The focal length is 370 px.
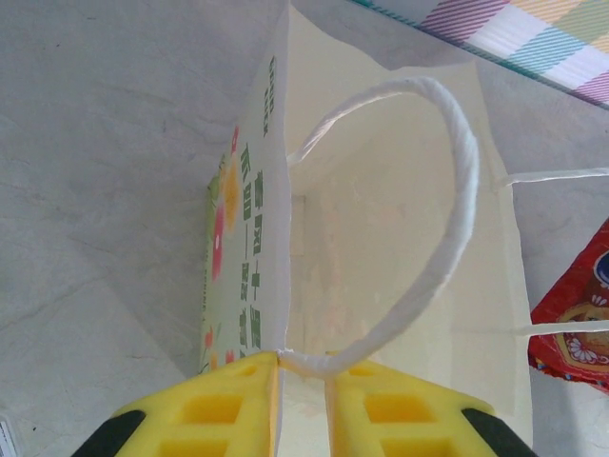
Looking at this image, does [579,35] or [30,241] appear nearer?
[30,241]

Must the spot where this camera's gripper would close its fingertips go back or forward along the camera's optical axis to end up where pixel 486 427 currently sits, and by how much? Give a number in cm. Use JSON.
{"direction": "back", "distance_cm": 3.5}

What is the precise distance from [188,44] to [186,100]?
0.07 meters

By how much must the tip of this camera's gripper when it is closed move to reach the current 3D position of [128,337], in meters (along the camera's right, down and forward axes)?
(-0.158, 0.064, 0.250)

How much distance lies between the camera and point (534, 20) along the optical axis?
56.0 cm

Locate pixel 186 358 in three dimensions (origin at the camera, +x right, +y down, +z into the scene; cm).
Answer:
(-10.8, 12.4, 35.8)

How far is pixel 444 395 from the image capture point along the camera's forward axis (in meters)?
0.07

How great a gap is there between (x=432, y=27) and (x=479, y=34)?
0.256 ft

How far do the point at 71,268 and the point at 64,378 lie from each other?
0.10 m

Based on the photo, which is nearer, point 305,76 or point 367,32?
point 305,76

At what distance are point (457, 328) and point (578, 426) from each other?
508 millimetres

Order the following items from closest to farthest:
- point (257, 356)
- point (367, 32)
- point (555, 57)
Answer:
point (257, 356)
point (367, 32)
point (555, 57)

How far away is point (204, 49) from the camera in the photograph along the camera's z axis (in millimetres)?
430

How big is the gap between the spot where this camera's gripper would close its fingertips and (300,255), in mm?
301

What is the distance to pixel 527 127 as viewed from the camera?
2.040ft

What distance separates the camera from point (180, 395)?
0.224ft

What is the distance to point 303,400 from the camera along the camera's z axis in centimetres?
38.8

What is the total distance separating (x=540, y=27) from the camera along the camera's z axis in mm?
570

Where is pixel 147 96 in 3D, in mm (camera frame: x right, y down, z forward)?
(-160, -141, 394)

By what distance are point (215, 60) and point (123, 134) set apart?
0.14 m

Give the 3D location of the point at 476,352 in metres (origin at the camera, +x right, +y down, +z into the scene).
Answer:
(0.090, 0.063, 0.189)

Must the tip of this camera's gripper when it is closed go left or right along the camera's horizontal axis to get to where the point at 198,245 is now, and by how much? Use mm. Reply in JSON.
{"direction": "left", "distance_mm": 104}

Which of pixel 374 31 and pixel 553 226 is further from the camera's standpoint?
pixel 553 226

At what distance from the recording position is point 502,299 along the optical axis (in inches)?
7.21

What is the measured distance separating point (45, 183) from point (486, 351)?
379mm

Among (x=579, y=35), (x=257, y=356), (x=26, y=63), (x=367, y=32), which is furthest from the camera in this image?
(x=579, y=35)

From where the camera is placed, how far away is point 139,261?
0.36m
